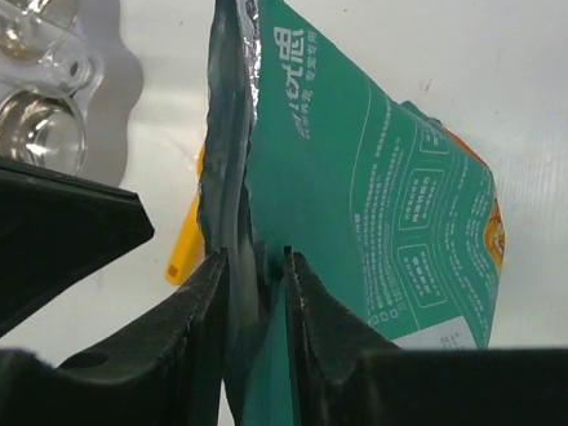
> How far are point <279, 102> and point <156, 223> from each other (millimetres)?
About 422 mm.
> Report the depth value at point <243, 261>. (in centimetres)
I'd estimate 14.5 cm.
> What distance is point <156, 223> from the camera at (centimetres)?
The depth is 54.7 cm.
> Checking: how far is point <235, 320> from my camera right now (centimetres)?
Approximately 14.3 cm.
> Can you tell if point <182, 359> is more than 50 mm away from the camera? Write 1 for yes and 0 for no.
1
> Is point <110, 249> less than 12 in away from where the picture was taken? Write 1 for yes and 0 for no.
1
